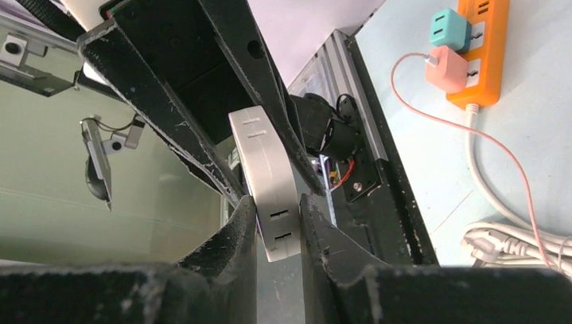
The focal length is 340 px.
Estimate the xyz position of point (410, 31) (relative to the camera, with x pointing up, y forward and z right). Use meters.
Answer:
(0.213, 0.558, 0.204)

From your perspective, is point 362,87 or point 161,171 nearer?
point 362,87

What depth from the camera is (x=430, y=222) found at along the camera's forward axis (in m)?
0.429

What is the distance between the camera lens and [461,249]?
38.5 cm

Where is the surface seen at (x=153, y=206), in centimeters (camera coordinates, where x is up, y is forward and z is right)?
(-22.8, 173.6, -67.9)

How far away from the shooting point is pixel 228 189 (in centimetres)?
17.4

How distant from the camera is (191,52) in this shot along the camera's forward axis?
179 mm

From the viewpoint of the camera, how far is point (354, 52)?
26.99 inches

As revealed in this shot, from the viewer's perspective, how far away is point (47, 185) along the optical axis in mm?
1455

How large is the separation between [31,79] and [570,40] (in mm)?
838

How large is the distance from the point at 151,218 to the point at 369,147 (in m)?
1.486

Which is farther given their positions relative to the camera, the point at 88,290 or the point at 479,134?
the point at 479,134

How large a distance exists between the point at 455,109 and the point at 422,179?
10.0 cm

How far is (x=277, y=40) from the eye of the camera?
30.59 inches

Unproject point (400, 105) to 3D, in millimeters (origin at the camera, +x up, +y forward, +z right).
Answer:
(88, 532, 178)

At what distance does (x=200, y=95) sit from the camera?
7.65 inches

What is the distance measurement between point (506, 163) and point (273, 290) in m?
0.478

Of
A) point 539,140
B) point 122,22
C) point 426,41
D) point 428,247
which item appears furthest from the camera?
point 426,41

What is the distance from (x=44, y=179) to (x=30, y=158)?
0.102 m

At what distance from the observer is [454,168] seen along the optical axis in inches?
16.63

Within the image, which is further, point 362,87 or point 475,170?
point 362,87

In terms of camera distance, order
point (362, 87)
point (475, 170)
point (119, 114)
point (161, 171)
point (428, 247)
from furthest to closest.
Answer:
point (161, 171)
point (119, 114)
point (362, 87)
point (428, 247)
point (475, 170)

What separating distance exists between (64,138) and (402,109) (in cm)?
144.2
